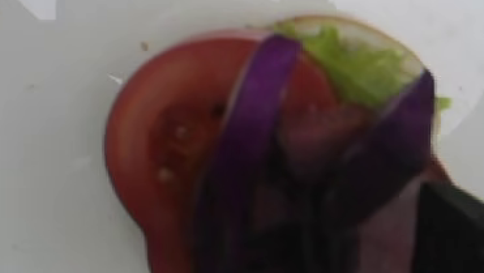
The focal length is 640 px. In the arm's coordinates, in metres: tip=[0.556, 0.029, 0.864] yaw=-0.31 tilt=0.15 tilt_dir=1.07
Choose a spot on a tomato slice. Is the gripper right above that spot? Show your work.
Tomato slice: at (165, 139)
Spot straight below the gripper: (192, 186)
Gap right in the image ~ -0.006 m
Gap up in the image ~ 0.005 m
Image right, in the arm's axes = (cos(yaw), sin(yaw)) = (cos(-0.31), sin(-0.31)) = (0.952, -0.305)
Image up, in the arm's axes = (-sin(yaw), cos(yaw)) = (0.305, 0.952)
Move = gap right * image right + gap up * image up = -0.006 * (0.952, -0.305) + 0.005 * (0.305, 0.952) = (-0.004, 0.007) m
Goal = tip + move = (0.556, 0.029) + (-0.004, 0.007) = (0.552, 0.036) m
Distance to move = sqrt((-0.004)**2 + 0.007**2) = 0.008 m
Lined up (within 0.02 m)? 0.008 < 0.02, so yes
